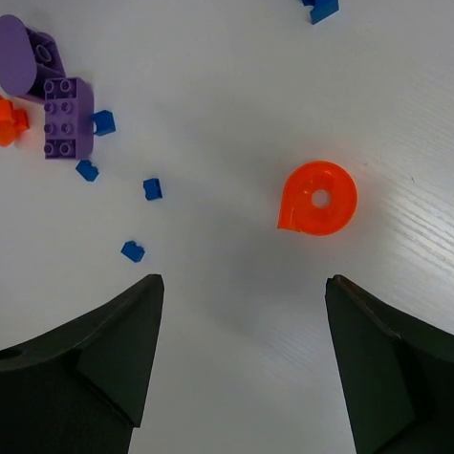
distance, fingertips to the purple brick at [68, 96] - 234 mm.
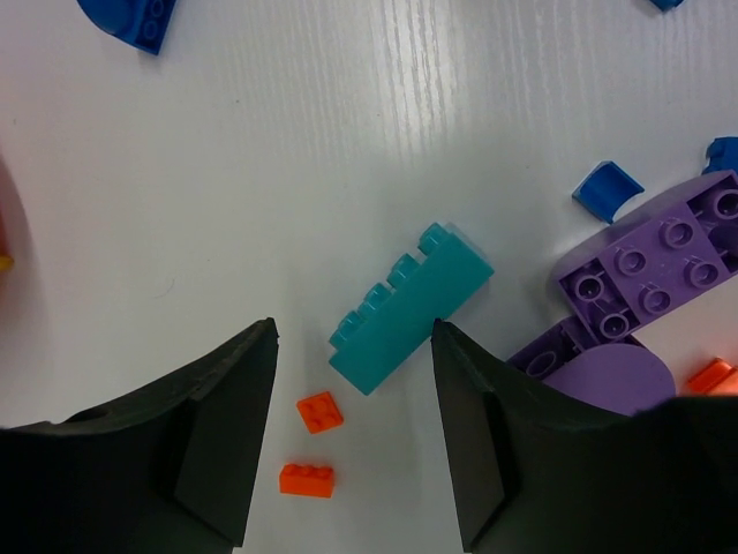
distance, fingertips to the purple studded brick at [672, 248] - 109 mm.
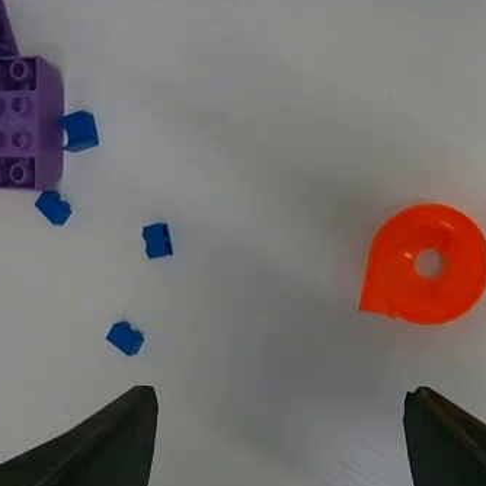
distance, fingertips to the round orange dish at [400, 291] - 103 mm.
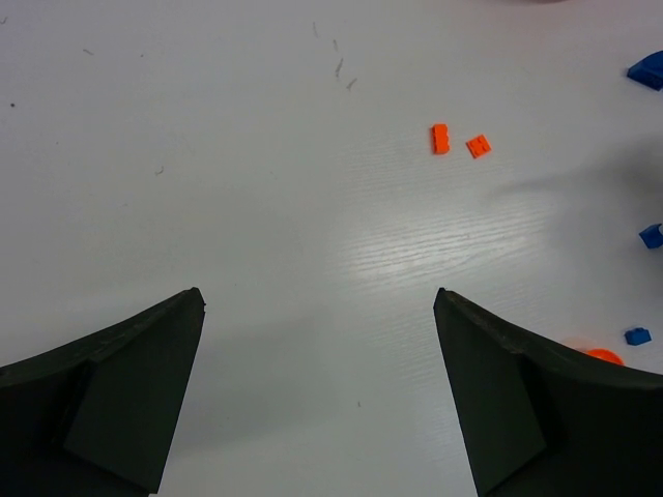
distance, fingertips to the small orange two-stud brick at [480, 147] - 256 mm.
